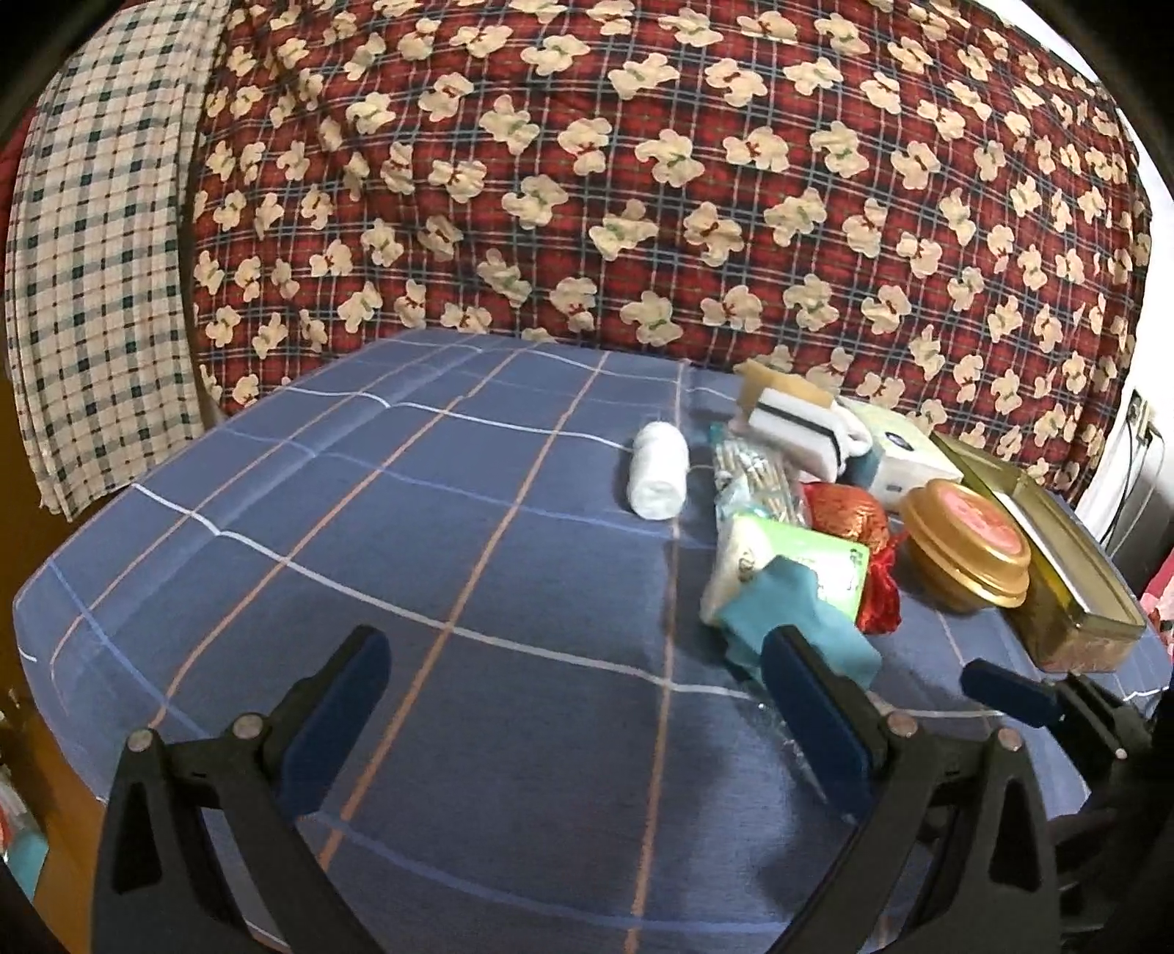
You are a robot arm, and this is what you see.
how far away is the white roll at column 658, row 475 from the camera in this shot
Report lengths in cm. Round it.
24 cm from the camera.
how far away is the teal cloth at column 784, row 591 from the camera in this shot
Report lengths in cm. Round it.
14 cm from the camera.
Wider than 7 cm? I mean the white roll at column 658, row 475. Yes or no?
No
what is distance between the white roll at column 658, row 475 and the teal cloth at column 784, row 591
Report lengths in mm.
It's about 114 mm.
